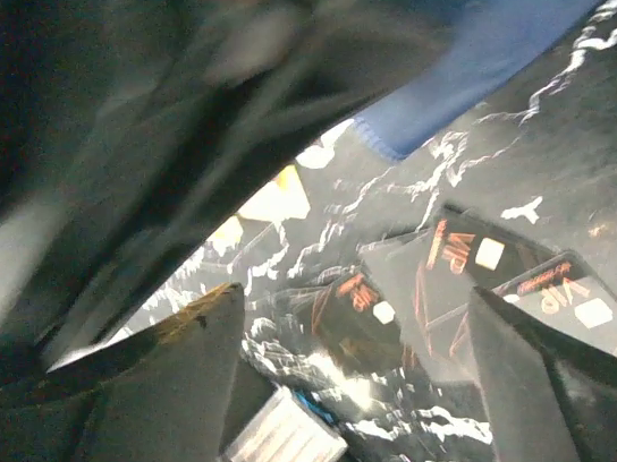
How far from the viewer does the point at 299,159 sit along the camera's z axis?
237 mm

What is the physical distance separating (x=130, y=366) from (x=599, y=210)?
0.15m

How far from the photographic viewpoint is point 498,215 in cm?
18.2

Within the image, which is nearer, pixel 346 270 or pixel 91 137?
pixel 91 137

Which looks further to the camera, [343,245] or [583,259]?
[343,245]

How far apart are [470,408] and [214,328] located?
20.3 centimetres

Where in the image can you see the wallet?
[503,28]

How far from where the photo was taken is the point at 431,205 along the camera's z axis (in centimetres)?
20.1

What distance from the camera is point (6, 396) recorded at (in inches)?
2.75

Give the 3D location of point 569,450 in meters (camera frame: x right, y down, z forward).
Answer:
(0.039, 0.033, 0.068)

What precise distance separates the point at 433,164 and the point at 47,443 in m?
0.16

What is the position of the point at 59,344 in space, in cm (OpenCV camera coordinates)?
(-4.8, 2.2, 9.9)

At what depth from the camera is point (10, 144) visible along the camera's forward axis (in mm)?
68

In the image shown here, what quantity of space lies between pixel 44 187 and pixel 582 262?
16.9cm

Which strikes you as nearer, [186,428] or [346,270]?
[186,428]

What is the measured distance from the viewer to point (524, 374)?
0.291 ft

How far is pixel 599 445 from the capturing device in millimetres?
60

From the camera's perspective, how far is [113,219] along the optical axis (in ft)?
0.26
